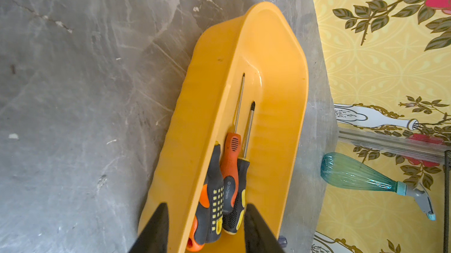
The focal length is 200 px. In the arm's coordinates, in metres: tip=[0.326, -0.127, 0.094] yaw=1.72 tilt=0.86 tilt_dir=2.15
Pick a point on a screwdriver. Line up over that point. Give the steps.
Screwdriver: at (232, 219)
Where the gripper would land: (120, 158)
Offset right in the picture ~ 0.117 m
Offset up in the picture ~ -0.102 m
Picture right, in the arm's axes = (cos(yaw), sin(yaw)) = (cos(1.72), sin(1.72)) = (-0.149, 0.989)
Picture up, in the arm's axes = (-sin(yaw), cos(yaw)) = (-0.989, -0.149)
Move = offset right * picture right + offset up * picture up = 0.117 * (-0.149, 0.989) + (-0.102) * (-0.989, -0.149) = (0.083, 0.131) m
New position = tip + move = (0.326, -0.127) + (0.083, 0.131) = (0.409, 0.004) m
Length of the move = sqrt(0.083**2 + 0.131**2) = 0.155 m
Lined up before moving (within 0.02 m)? 0.155 >= 0.02, so no
